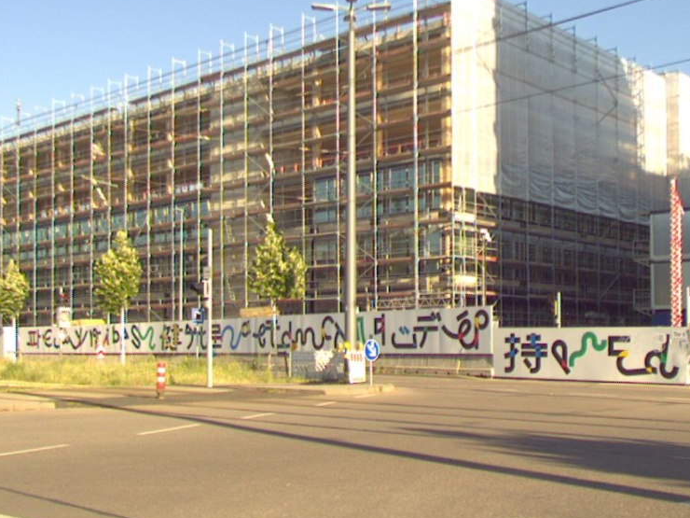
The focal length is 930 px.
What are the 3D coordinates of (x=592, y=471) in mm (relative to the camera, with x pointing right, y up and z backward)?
(2492, -2075, -9236)

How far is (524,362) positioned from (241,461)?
28874mm

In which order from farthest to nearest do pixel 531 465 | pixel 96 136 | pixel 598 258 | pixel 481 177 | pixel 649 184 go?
1. pixel 96 136
2. pixel 649 184
3. pixel 598 258
4. pixel 481 177
5. pixel 531 465

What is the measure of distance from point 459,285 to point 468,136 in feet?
27.2

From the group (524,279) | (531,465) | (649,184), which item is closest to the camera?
(531,465)

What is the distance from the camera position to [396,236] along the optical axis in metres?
57.1

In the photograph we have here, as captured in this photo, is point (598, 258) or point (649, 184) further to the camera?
point (649, 184)

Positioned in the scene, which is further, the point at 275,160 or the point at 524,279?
the point at 275,160

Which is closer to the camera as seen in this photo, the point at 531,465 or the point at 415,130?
the point at 531,465

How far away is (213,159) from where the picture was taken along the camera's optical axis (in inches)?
2742

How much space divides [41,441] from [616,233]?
195ft

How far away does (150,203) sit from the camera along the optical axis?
237 feet

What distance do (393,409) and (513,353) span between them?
68.8ft

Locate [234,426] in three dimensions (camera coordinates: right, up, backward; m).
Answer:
(-1.75, -2.59, -14.73)

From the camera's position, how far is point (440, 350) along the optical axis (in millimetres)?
41518

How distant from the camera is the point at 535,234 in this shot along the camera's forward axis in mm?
58962

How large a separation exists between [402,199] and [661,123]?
90.5 ft

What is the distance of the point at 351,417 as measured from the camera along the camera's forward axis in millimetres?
16296

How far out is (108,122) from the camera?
262 feet

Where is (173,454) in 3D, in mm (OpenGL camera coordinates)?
(-2062, -2287, -11143)

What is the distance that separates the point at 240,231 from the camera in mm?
67217

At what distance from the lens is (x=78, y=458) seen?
36.0 feet

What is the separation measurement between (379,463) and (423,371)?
32327 mm
